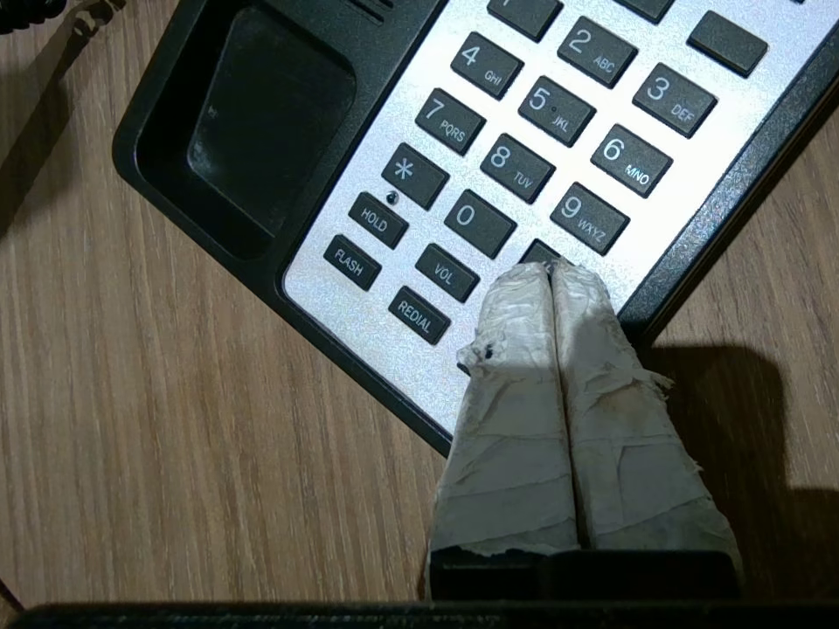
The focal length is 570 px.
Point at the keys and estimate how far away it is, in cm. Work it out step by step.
Position in the image: (516, 167)
Endpoints: (490, 149), (543, 186)
Apparent size = √((543 - 490)² + (186 - 149)²) = 65 px
Physical size ≈ 1.4 cm
Distance = focal length · physical size / apparent size = 570 · 1.4 / 65 = 12.3 cm
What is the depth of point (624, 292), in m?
0.118
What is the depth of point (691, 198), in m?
0.115
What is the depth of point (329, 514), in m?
0.166
